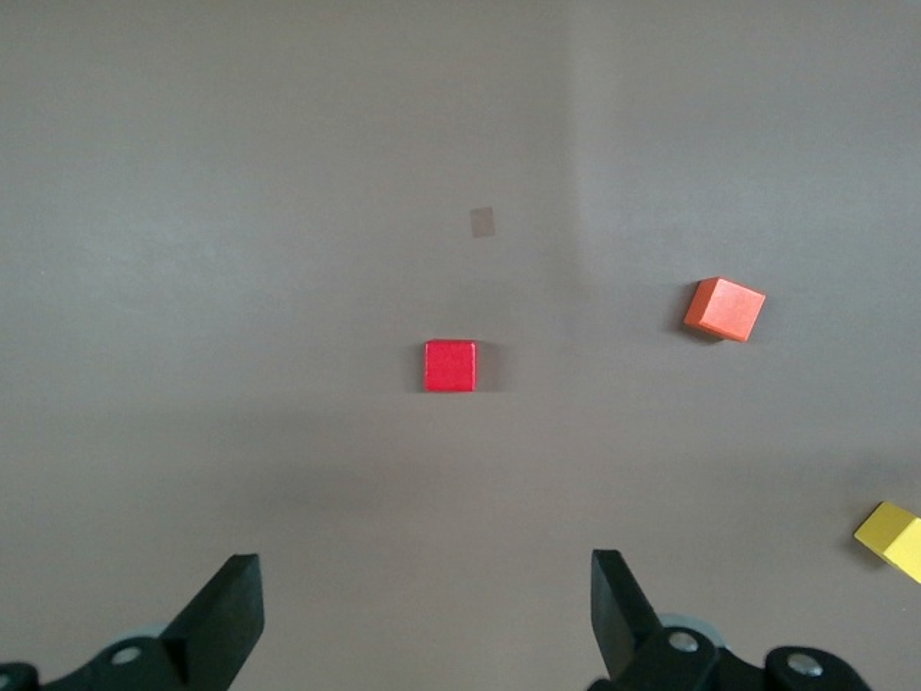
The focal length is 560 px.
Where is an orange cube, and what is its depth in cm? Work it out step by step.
Pixel: (724, 310)
Edges: (694, 297), (755, 320)
Span in the image = sqrt((755 - 694)**2 + (320 - 297)**2) = 65 px
Real span ~ 6.0 cm
Distance = focal length * real span / span in the image = 560 * 6.0 / 65 = 51.7 cm
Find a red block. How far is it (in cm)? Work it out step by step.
Pixel: (449, 359)
Edges: (425, 365), (475, 365)
Span in the image = 475 - 425 = 50 px
Real span ~ 5.0 cm
Distance = focal length * real span / span in the image = 560 * 5.0 / 50 = 56.0 cm
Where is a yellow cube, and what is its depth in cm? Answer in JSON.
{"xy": [890, 531], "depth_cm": 55.4}
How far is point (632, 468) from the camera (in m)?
0.595
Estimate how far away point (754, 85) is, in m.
0.558
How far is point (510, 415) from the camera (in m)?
0.597
